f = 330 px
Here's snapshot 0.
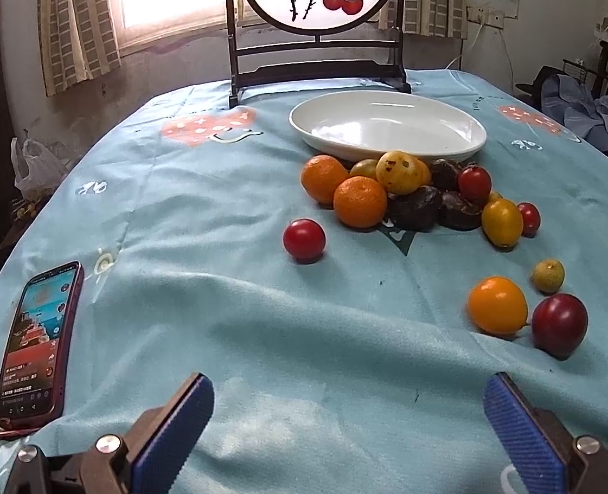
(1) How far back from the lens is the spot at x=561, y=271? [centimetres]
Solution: Around 19.1 cm
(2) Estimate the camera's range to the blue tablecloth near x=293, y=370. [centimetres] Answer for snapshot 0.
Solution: Around 17.5 cm
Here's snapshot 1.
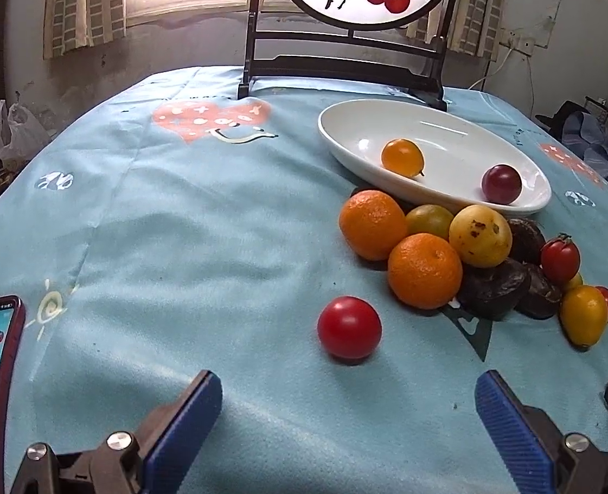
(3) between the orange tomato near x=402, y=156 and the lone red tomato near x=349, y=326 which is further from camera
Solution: The orange tomato
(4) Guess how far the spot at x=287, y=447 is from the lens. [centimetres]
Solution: Around 10.7 cm
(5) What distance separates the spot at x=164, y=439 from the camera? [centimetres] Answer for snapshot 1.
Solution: Around 7.2 cm
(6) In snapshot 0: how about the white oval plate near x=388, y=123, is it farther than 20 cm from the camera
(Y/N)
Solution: Y
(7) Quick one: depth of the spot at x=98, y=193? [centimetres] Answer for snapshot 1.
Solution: Around 25.7 cm
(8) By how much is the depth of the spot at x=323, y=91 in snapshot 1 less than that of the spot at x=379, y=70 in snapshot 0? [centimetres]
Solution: 10.2 cm
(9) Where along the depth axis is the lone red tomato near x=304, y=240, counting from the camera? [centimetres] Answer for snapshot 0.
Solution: Around 24.1 cm
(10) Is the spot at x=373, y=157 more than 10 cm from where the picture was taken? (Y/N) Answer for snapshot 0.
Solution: Y
